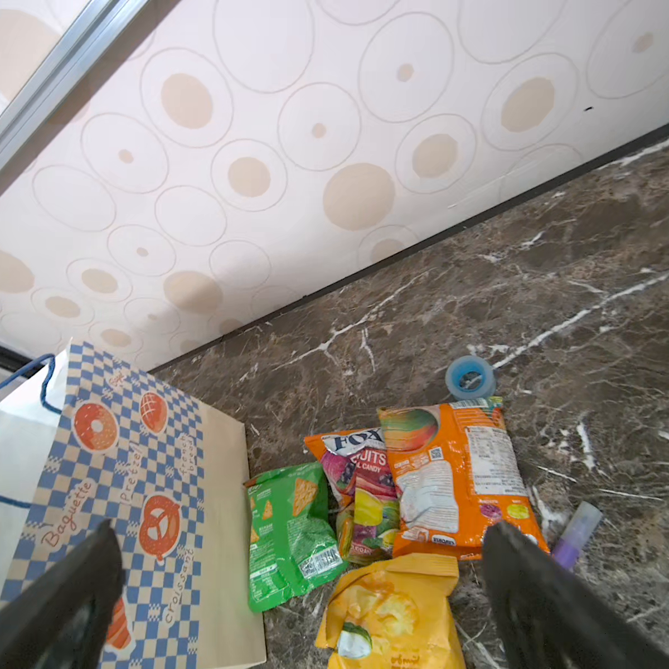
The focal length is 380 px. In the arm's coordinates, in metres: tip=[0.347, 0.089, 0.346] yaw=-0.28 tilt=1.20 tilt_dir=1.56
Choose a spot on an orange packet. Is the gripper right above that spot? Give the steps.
Orange packet: at (463, 491)
Spot straight below the gripper: (520, 605)
Offset right in the picture ≈ -0.018 m
Offset up in the picture ≈ 0.081 m
Picture right, in the arm's axes = (cos(yaw), sin(yaw)) = (cos(-0.28), sin(-0.28)) = (0.961, -0.276)
Picture up, in the arm's axes = (-sin(yaw), cos(yaw)) = (0.276, 0.961)
Move = offset right · picture right + offset up · picture up = -0.018 · (0.961, -0.276) + 0.081 · (0.276, 0.961) = (0.005, 0.083) m
New position = tip + move = (0.347, 0.089) + (0.005, 0.083) = (0.352, 0.172) m
Length of the move = √(0.005² + 0.083²) = 0.083 m
Lined up (within 0.02 m)? 0.083 ≥ 0.02, so no
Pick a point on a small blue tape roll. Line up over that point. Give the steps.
Small blue tape roll: at (478, 386)
Spot straight below the gripper: (520, 605)
Offset right in the picture ≈ 0.019 m (as if seen from straight overhead; perspective puts the point's pixel left of the landing spot)
Offset up in the picture ≈ 0.181 m
Picture right, in the arm's axes = (cos(yaw), sin(yaw)) = (cos(-0.28), sin(-0.28)) = (0.961, -0.276)
Picture up, in the arm's axes = (-sin(yaw), cos(yaw)) = (0.276, 0.961)
Move = offset right · picture right + offset up · picture up = 0.019 · (0.961, -0.276) + 0.181 · (0.276, 0.961) = (0.068, 0.169) m
New position = tip + move = (0.347, 0.089) + (0.068, 0.169) = (0.415, 0.258) m
Length of the move = √(0.068² + 0.169²) = 0.182 m
Lined up already (within 0.02 m)? 0.182 ≥ 0.02, so no
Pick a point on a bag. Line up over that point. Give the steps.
Bag: at (139, 456)
Spot straight below the gripper: (520, 605)
Offset right in the picture ≈ -0.282 m
Offset up in the picture ≈ 0.117 m
Picture right, in the arm's axes = (cos(yaw), sin(yaw)) = (cos(-0.28), sin(-0.28)) = (0.961, -0.276)
Picture up, in the arm's axes = (-sin(yaw), cos(yaw)) = (0.276, 0.961)
Move = offset right · picture right + offset up · picture up = -0.282 · (0.961, -0.276) + 0.117 · (0.276, 0.961) = (-0.239, 0.190) m
New position = tip + move = (0.347, 0.089) + (-0.239, 0.190) = (0.108, 0.279) m
Length of the move = √((-0.239)² + 0.190²) = 0.305 m
Lined up already (within 0.02 m)? 0.305 ≥ 0.02, so no
